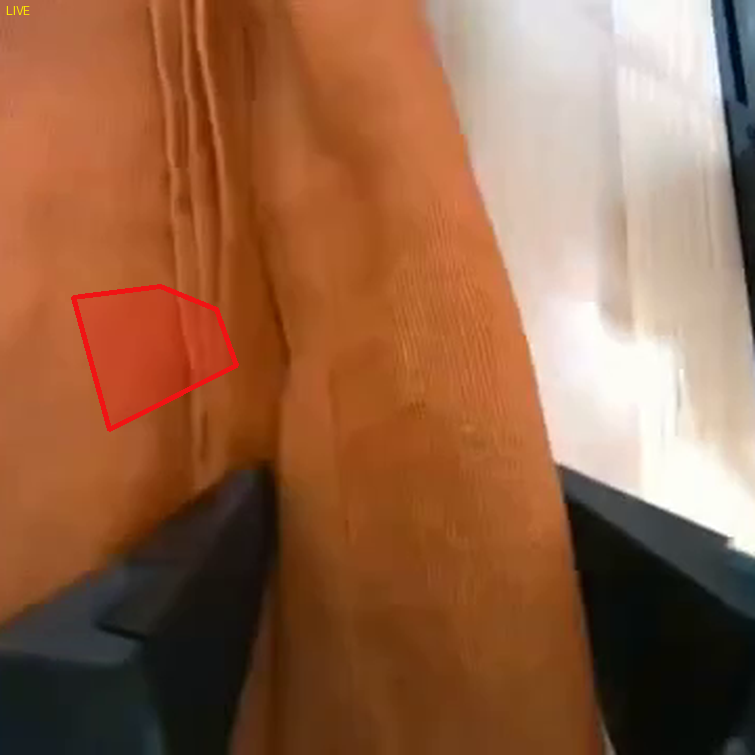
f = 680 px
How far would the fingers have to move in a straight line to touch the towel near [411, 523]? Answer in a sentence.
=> It measures 2.0 centimeters.
